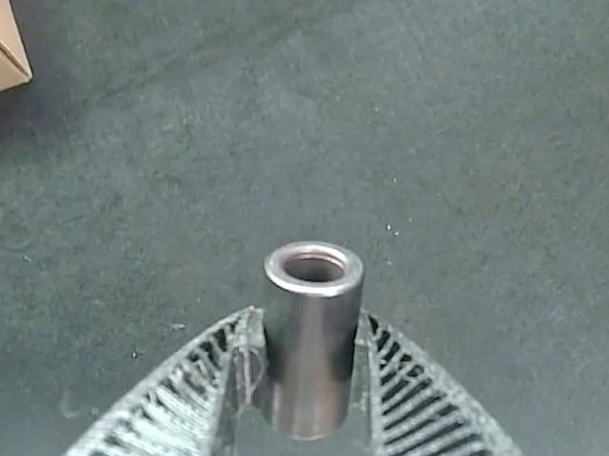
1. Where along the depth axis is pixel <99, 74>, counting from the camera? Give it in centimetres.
Approximately 29.3 cm
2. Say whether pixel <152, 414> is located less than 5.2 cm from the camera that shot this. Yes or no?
No
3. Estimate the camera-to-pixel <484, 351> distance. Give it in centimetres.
Approximately 25.0 cm
